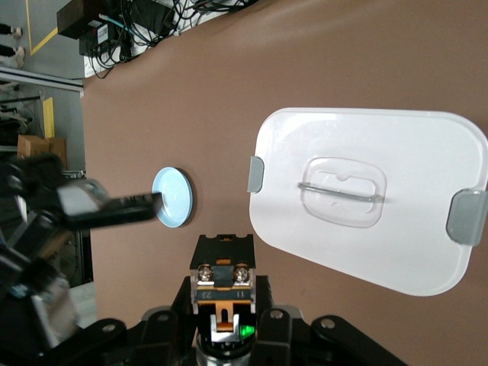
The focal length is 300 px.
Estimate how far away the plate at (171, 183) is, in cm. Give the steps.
Physical size ≈ 18.1 cm
Edges: (167, 167), (178, 226)
Apparent size = √((178 − 167)² + (226 − 167)²) = 60 px
Distance from the camera = focal length × physical size / apparent size = 300 × 18.1 / 60 = 90.5 cm
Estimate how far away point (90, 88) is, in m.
1.206
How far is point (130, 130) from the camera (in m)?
1.041
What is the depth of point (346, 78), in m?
0.567
